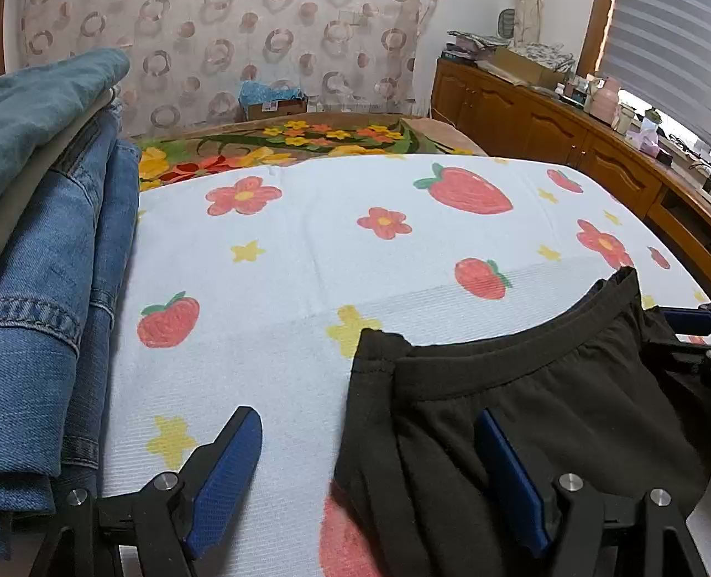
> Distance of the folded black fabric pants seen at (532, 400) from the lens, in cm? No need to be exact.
12 cm
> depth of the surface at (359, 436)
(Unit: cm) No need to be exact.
11 cm
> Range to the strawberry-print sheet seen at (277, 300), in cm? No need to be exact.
16 cm
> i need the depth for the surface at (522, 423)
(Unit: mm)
114 mm
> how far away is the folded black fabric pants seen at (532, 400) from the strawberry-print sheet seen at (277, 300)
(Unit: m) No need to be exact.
0.12 m
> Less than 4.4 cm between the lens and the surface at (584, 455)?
No
